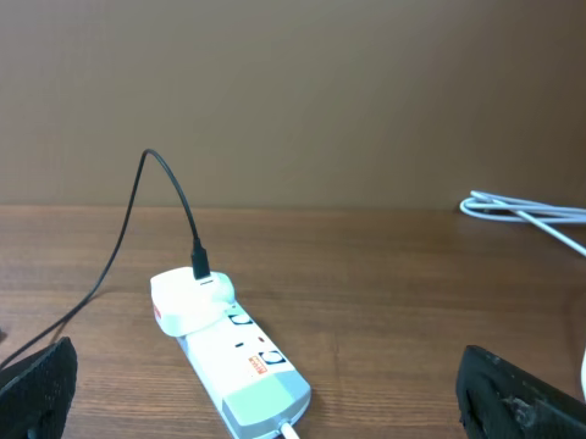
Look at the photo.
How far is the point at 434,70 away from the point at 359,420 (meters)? Approximately 0.478 m
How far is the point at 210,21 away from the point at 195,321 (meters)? Approximately 0.408 m
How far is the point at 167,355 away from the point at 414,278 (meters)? Approximately 0.288 m
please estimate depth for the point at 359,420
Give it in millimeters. Approximately 297 mm
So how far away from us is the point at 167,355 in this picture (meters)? Approximately 0.343 m
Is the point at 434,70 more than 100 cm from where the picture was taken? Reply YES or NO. NO
